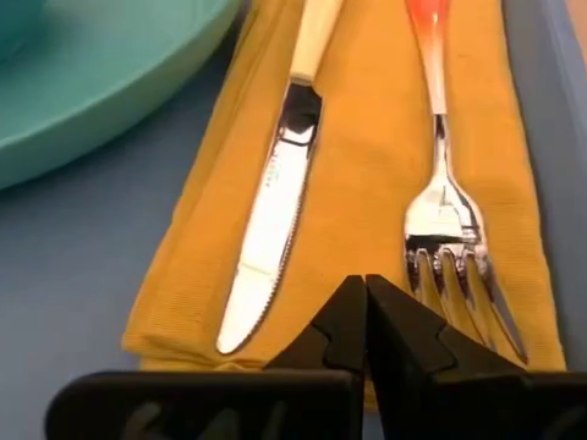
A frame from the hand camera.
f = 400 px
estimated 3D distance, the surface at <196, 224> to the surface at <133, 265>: 2.9 cm
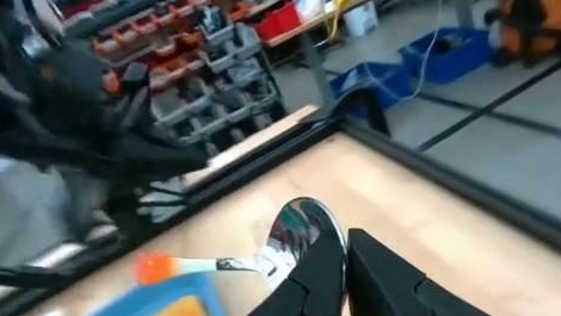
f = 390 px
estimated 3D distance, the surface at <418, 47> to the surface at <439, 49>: 16.9 cm
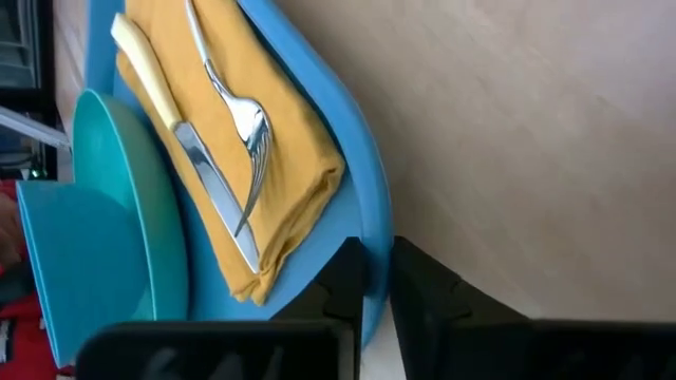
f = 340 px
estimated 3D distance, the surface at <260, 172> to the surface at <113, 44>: 25.3 cm
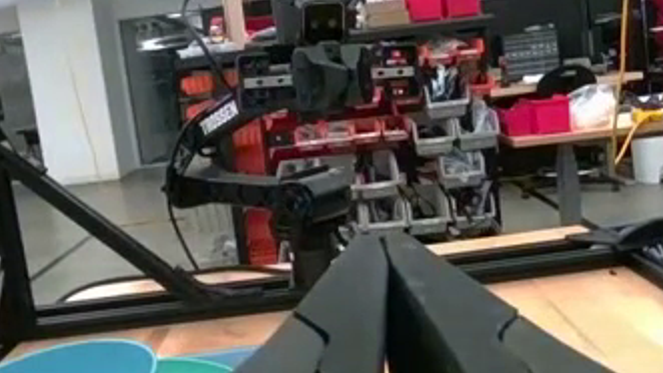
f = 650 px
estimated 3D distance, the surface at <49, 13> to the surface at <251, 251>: 335.0 cm
